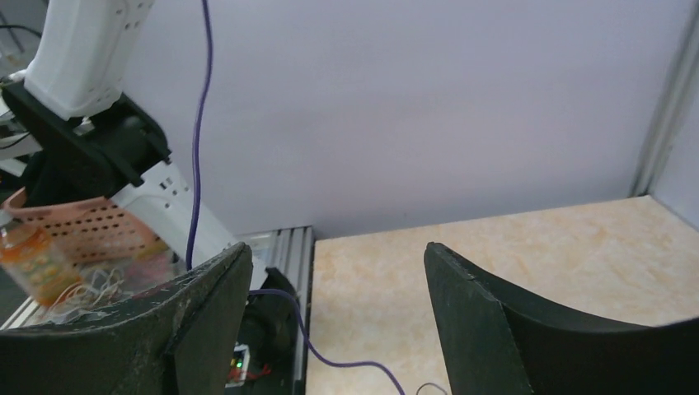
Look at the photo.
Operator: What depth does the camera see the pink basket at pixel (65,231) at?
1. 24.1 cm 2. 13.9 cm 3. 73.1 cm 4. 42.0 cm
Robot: 3. 73.1 cm
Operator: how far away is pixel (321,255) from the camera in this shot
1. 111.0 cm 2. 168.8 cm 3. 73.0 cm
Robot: 3. 73.0 cm
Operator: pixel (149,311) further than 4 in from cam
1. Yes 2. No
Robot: 2. No
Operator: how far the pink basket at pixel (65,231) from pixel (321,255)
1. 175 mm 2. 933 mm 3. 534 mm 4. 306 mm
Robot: 3. 534 mm
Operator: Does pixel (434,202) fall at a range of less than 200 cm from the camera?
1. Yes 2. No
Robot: 1. Yes
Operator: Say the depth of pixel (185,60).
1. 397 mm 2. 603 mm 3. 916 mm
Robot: 2. 603 mm
